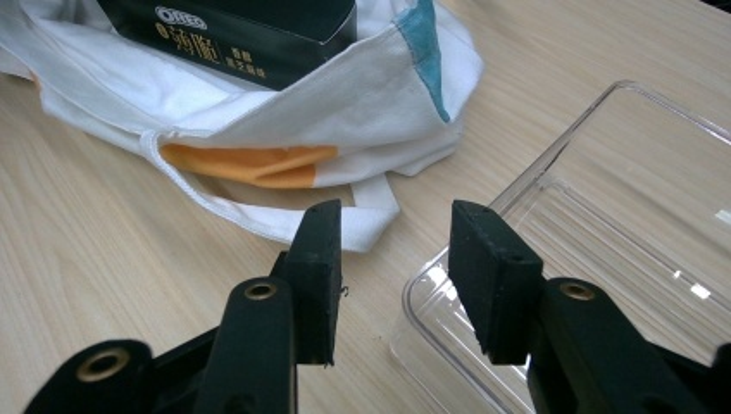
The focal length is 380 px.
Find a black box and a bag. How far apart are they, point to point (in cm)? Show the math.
Black box: pixel (264, 40), depth ≈ 23.0 cm
Bag: pixel (364, 121), depth ≈ 17.9 cm
Gap across the image ≈ 8.7 cm
Depth gap = 23.0 − 17.9 = 5.1 cm
Distance = √(gap across the image² + depth gap²) = √(8.7² + 5.1²) = 10.1 cm
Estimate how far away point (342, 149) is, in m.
0.20
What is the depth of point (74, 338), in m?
0.18
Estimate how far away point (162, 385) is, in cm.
6.3
